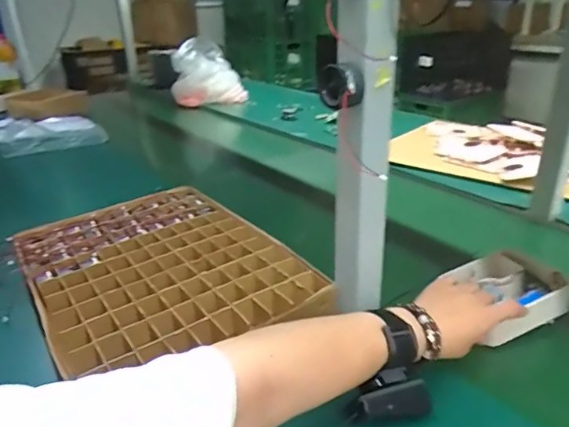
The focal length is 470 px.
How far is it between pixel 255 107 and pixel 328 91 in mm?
1086

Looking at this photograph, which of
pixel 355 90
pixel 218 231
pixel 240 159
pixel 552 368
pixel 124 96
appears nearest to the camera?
pixel 355 90

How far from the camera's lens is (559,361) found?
19.62 inches

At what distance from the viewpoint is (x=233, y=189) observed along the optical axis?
1.037m

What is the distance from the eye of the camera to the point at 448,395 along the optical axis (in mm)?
439

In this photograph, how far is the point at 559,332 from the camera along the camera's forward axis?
525mm

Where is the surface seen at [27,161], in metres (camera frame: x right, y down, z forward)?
(-0.759, -0.154, 1.378)

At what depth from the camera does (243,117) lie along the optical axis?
60.09 inches

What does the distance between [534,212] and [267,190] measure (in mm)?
538

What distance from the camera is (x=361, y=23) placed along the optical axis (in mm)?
389

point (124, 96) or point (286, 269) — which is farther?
point (124, 96)

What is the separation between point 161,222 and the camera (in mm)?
725

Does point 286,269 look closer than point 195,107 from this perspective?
Yes

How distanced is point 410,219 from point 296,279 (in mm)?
340

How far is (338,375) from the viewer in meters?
0.368

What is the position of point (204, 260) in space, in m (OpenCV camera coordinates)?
(-0.104, 0.061, 0.610)

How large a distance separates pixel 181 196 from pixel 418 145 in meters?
0.555

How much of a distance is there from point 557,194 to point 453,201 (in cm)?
15.5

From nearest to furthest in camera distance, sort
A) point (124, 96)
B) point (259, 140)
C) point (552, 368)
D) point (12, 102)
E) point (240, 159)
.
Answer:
1. point (552, 368)
2. point (240, 159)
3. point (259, 140)
4. point (12, 102)
5. point (124, 96)

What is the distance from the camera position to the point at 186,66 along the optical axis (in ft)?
4.710

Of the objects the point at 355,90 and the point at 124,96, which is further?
the point at 124,96

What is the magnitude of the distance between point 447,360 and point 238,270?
0.271m

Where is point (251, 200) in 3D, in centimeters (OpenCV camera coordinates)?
(-7.6, -3.0, 106.9)
